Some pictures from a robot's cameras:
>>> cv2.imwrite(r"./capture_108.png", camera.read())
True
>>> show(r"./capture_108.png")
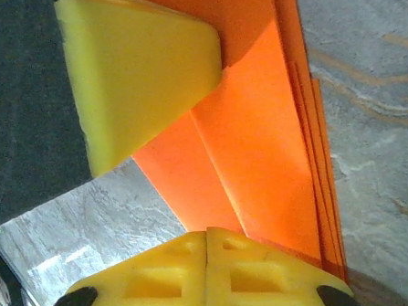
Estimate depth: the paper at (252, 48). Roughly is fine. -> roughly 8 cm
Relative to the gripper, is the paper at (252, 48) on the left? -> no
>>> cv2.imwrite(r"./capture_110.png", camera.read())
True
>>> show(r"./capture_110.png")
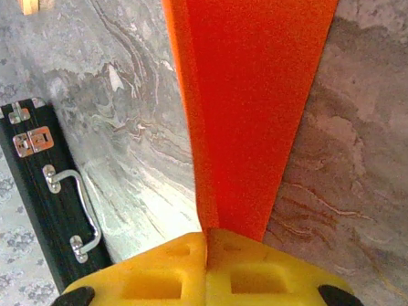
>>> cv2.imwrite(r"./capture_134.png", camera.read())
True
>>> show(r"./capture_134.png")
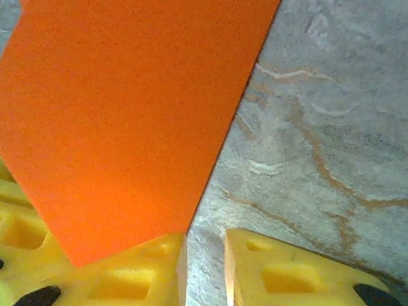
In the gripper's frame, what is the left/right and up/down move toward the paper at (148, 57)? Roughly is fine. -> 1 cm to the left, 5 cm up
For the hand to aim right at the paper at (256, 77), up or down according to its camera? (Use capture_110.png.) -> up
